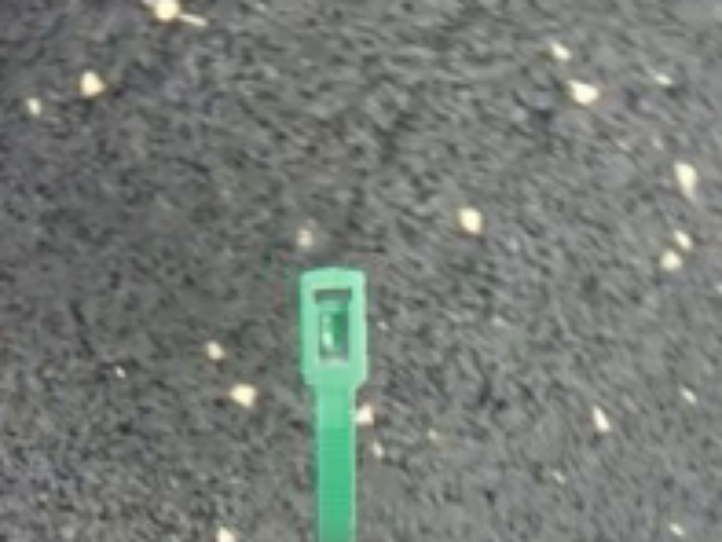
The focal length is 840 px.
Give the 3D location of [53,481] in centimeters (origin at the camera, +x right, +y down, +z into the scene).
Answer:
(-6.4, 4.3, 16.1)

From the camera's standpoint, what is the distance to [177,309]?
0.164m

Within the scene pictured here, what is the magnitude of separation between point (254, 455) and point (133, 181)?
0.061 m

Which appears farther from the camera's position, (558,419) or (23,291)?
(558,419)

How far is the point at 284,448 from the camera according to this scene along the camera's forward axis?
169 millimetres

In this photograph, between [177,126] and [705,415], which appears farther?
[705,415]

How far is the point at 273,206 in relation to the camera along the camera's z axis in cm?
16.7

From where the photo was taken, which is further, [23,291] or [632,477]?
[632,477]

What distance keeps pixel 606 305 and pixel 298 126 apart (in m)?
0.078

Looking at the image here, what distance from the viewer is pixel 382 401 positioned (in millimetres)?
173

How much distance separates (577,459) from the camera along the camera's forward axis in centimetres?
18.2

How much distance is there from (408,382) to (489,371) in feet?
0.059

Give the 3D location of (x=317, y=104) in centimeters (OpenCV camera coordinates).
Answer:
(-0.9, -3.4, 16.8)

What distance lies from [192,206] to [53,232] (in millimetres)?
29

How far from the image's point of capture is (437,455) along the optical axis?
0.576 feet

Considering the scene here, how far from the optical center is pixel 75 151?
0.523 ft

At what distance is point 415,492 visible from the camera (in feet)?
0.573
